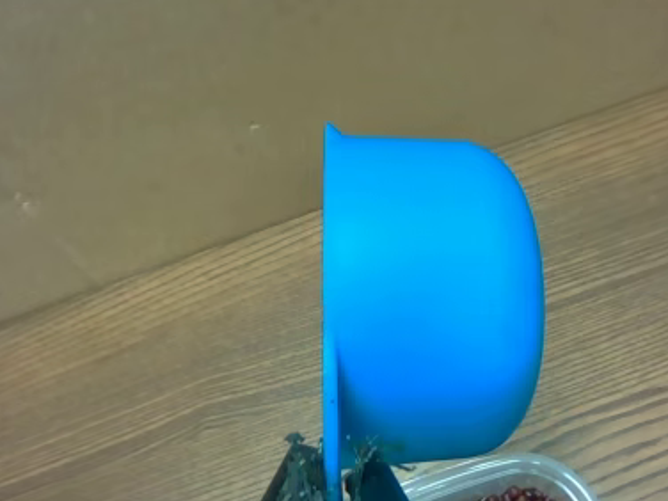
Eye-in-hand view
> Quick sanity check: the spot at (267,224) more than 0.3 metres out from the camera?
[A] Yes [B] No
[A] Yes
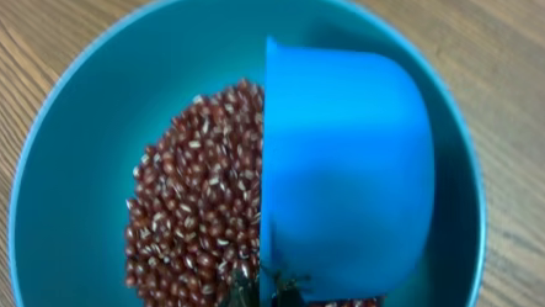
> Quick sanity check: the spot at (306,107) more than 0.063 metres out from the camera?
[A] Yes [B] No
[A] Yes
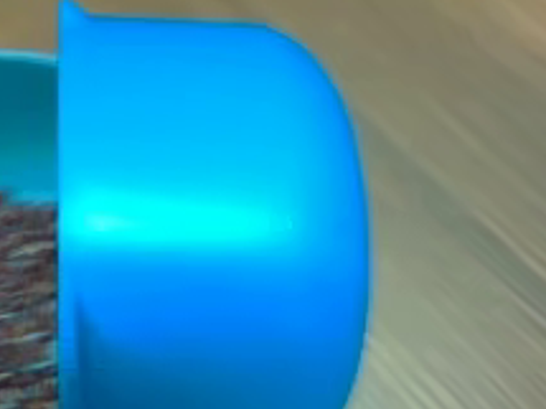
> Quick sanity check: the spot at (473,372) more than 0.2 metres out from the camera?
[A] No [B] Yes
[B] Yes
